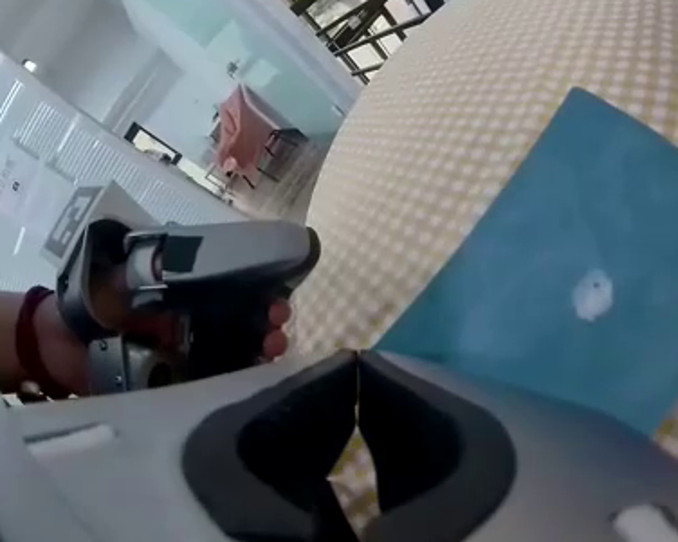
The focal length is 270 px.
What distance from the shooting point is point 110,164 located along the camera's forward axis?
4.280ft

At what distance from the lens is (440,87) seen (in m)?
0.349

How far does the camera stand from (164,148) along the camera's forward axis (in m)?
3.954

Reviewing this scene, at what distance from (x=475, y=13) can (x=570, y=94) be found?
0.362 m

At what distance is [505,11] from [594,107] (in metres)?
0.326

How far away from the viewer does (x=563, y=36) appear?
208mm

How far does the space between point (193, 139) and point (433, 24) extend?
492.2cm

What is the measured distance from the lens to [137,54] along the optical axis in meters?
2.974

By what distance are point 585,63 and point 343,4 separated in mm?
7706

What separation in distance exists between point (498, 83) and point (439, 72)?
14.0cm

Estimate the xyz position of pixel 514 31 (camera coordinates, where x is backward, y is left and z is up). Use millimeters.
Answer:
(-271, -279, 366)

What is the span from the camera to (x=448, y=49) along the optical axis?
0.370 m

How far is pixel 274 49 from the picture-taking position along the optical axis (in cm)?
155.1

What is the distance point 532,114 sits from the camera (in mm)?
226

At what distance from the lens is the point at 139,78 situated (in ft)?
10.492

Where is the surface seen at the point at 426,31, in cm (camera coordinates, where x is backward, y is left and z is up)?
(-44.7, -19.8, 53.8)

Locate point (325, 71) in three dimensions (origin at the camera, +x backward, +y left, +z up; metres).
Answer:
(-1.688, 0.121, 1.492)

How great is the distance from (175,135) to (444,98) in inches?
202.29
